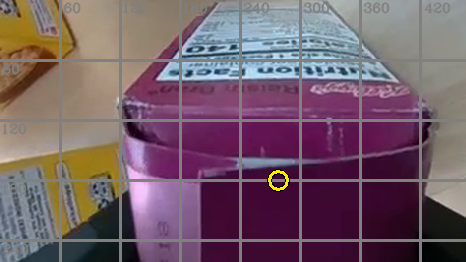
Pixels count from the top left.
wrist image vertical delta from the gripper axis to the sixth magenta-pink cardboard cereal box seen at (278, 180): up: 3 centimeters
